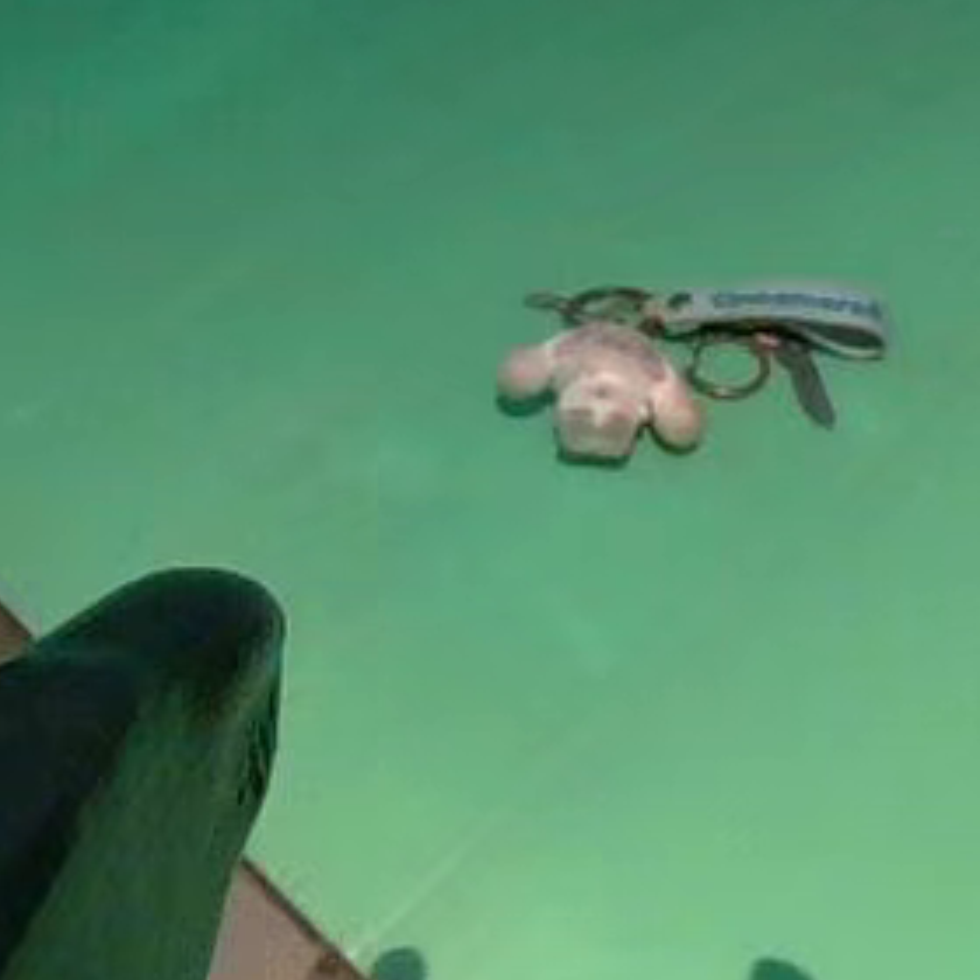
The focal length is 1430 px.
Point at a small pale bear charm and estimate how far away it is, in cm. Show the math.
Location: (614, 383)
Opposite edges: (585, 328), (611, 459)
Span in pixels = √((611 − 585)² + (459 − 328)²) = 134 px
Real span ≈ 3.4 cm
Depth = focal length × real span / span in pixels = 1430 × 3.4 / 134 = 36.3 cm
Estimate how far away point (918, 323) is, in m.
0.385
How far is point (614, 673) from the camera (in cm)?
32.2
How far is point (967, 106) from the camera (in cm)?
44.1
